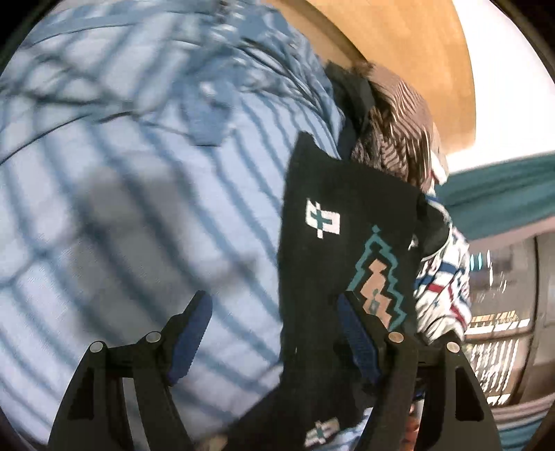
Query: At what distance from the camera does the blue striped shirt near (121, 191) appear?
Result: Roughly 4.5 in.
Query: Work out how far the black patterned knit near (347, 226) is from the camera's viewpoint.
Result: Roughly 12.2 in.
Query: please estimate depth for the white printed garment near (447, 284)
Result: Roughly 21.1 in.
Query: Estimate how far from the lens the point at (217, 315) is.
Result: Roughly 6.1 in.
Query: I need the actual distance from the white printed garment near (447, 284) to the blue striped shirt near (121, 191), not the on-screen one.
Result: Roughly 32.3 in.
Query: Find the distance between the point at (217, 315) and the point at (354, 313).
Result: Roughly 4.3 in.
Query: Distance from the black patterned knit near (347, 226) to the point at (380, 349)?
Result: Roughly 10.3 in.
